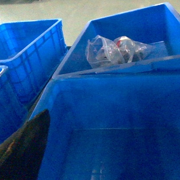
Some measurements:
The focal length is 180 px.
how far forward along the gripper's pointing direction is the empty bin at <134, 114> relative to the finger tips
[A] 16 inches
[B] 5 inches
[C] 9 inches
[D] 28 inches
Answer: [C] 9 inches
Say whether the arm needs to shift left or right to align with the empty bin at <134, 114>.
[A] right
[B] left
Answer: [A] right
